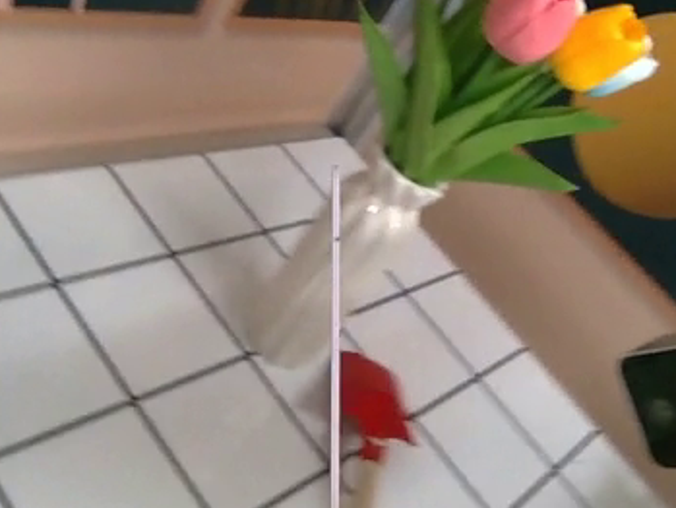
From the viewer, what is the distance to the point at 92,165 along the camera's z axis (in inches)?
23.81

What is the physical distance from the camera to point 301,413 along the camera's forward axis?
1.762ft

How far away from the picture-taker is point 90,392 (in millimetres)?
462

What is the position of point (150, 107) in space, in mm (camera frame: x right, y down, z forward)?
(-161, -124, 660)

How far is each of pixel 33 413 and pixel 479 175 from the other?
0.292m

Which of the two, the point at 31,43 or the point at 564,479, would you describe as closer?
the point at 31,43

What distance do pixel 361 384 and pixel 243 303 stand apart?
10.9cm

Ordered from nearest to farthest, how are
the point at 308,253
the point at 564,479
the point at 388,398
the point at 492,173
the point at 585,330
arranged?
1. the point at 492,173
2. the point at 308,253
3. the point at 388,398
4. the point at 564,479
5. the point at 585,330

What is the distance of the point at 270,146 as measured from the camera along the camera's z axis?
2.470ft

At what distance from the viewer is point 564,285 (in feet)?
2.517

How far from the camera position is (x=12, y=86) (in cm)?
54.4

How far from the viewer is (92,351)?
0.484 meters

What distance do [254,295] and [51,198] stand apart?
0.166 meters

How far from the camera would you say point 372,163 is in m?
0.468

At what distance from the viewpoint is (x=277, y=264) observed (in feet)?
2.082

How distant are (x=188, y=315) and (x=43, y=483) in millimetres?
171

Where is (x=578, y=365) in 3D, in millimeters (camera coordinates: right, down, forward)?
(238, 111, 760)

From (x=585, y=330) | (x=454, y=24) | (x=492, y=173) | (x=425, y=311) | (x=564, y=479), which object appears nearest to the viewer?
(x=454, y=24)

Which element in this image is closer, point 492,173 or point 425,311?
point 492,173

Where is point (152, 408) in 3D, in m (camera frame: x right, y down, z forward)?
(-0.118, 0.098, 0.478)

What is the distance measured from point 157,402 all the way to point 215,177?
25.1 cm

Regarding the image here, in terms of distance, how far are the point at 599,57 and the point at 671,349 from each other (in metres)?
0.175

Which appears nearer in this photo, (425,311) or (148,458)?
(148,458)
